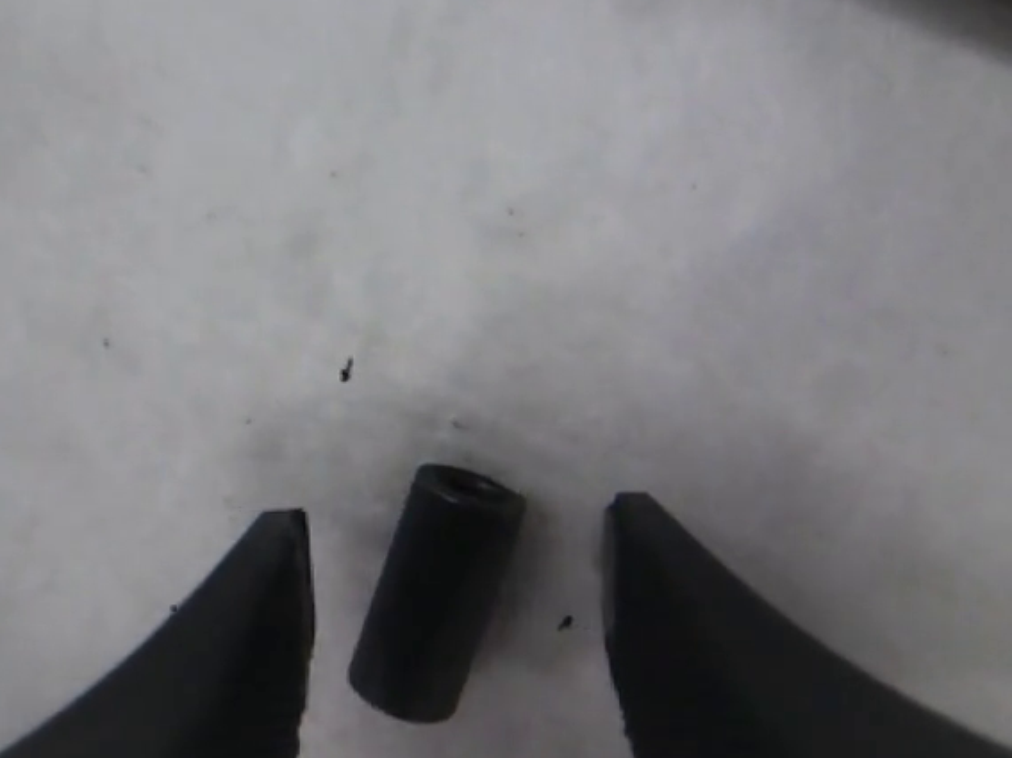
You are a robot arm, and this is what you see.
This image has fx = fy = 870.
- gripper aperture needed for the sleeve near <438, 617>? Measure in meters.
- Maybe 0.017 meters.
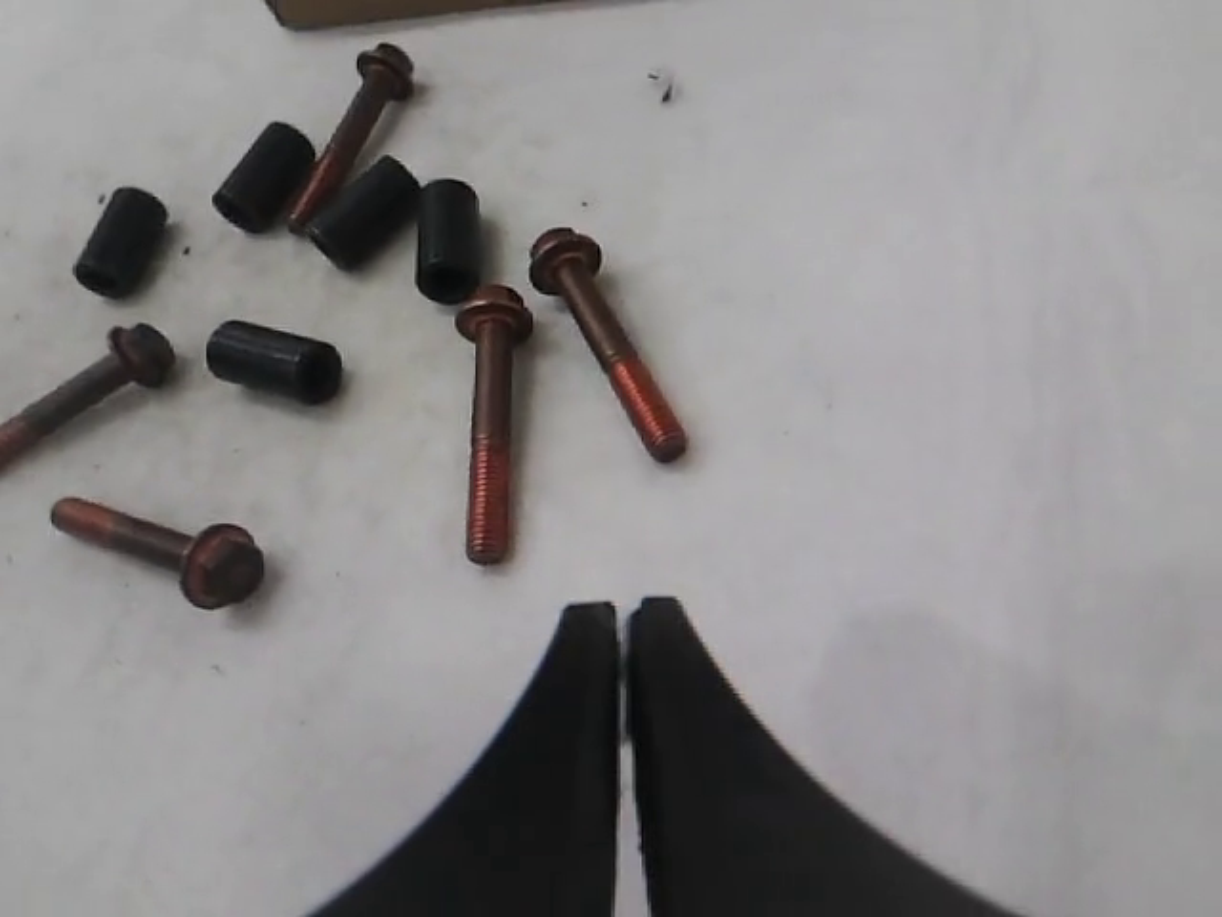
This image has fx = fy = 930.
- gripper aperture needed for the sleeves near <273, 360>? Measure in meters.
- Maybe 0.017 meters.
